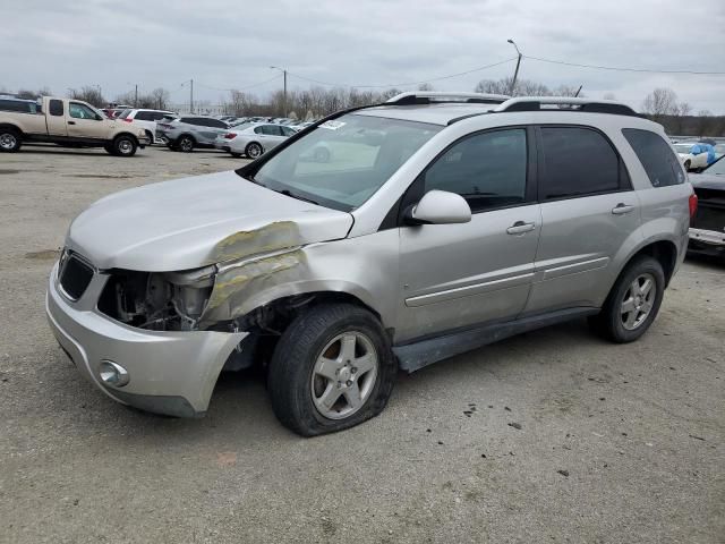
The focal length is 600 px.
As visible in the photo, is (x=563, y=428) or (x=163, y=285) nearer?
(x=163, y=285)

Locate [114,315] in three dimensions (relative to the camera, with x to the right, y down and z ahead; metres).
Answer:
(-1.21, 0.21, 2.91)

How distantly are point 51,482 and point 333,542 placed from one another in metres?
1.33

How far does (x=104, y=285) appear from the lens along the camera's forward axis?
288 cm

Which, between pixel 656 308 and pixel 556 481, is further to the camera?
pixel 656 308

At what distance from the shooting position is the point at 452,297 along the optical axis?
3643 millimetres

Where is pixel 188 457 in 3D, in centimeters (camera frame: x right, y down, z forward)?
(-88, 94, 301)

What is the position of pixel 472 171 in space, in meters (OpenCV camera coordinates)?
(0.69, -0.63, 3.72)

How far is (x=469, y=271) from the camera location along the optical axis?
3.66m

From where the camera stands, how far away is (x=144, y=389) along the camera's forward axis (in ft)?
9.15

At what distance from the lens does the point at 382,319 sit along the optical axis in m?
3.41

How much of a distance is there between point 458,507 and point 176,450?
1.44 m

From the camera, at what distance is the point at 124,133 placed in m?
20.3

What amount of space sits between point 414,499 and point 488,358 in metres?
1.84

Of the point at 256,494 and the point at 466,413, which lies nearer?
the point at 256,494

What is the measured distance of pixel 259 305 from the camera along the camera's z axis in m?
2.91

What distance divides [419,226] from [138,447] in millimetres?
1905

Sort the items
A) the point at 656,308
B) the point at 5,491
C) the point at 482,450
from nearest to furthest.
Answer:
1. the point at 5,491
2. the point at 482,450
3. the point at 656,308

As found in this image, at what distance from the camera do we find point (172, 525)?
2.53 metres

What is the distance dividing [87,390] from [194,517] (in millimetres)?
1370

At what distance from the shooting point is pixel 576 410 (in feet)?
12.3

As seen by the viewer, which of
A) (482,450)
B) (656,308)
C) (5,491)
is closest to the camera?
(5,491)

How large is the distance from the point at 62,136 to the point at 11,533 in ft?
63.6
